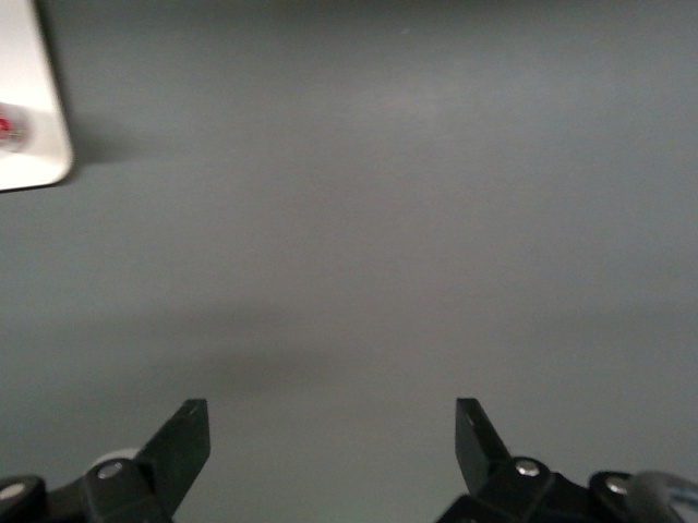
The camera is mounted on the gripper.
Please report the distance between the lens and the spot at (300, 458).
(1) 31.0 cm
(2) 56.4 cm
(2)

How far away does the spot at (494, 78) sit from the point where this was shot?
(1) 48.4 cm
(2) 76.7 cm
(1)

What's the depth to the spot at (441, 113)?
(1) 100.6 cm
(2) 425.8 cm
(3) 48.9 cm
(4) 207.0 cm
(3)

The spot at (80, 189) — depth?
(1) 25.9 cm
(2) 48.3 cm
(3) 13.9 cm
(2)

